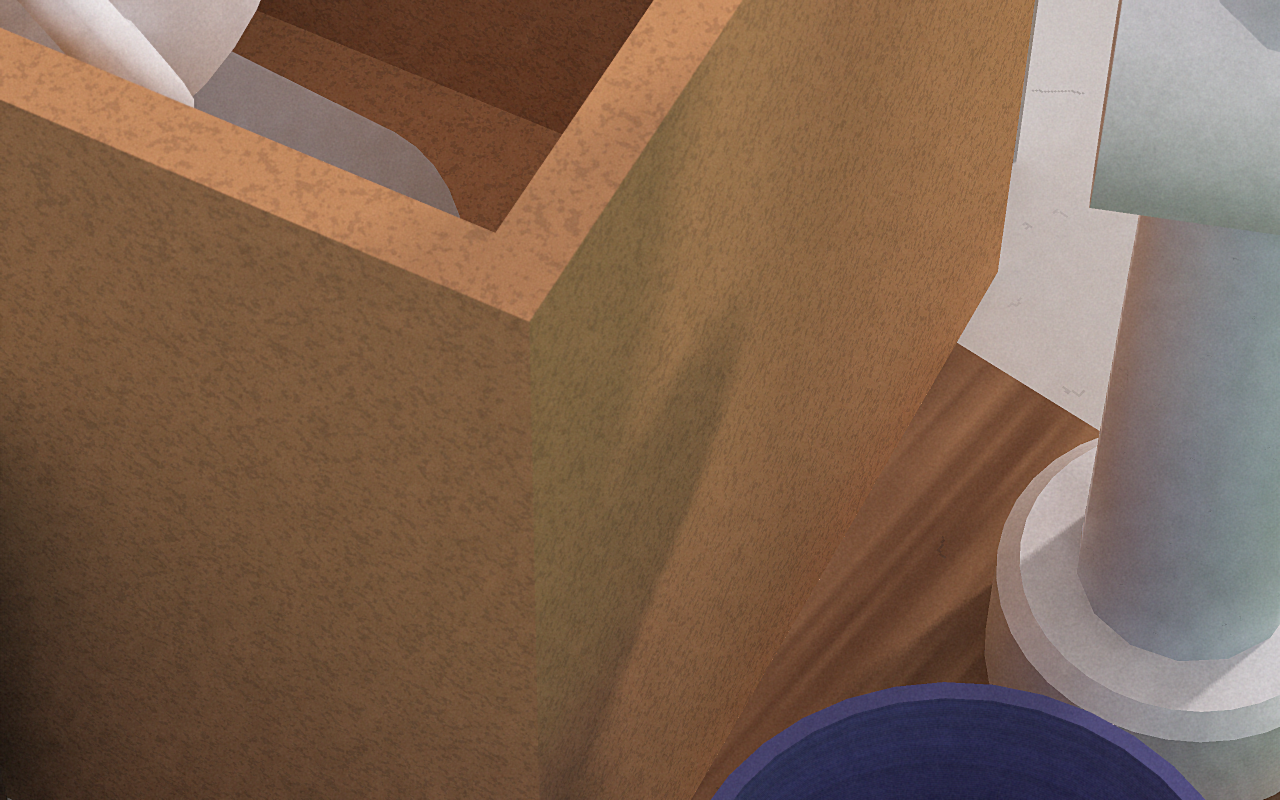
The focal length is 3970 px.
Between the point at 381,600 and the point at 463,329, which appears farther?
the point at 381,600

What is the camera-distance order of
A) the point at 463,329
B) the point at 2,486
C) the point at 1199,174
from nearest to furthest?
the point at 463,329
the point at 1199,174
the point at 2,486

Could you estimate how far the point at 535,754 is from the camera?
632 mm

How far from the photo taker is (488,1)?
0.815 m

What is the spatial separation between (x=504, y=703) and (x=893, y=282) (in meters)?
0.148

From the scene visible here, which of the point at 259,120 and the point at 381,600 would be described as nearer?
the point at 381,600

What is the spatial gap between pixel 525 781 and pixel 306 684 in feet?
0.134

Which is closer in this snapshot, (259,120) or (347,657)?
(347,657)

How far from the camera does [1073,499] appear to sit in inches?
29.37

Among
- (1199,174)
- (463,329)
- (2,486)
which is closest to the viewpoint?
(463,329)

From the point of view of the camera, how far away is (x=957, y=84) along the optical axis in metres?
0.720

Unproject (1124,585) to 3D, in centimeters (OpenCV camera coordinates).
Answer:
(8.7, 3.3, 71.6)

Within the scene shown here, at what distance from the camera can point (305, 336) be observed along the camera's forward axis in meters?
0.569

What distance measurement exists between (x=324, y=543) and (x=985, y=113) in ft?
0.640

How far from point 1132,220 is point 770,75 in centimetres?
24.4

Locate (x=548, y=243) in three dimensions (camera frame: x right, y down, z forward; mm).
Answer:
(-13, -22, 546)

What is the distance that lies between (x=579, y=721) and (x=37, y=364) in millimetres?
107

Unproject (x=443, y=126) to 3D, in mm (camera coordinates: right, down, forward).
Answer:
(-41, -58, 839)

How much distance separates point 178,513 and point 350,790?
0.232 feet

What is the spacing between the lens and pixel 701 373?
0.633 metres

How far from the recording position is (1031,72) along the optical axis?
33.61 inches

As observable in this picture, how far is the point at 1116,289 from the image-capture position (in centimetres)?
82.0

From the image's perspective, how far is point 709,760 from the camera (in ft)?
2.458
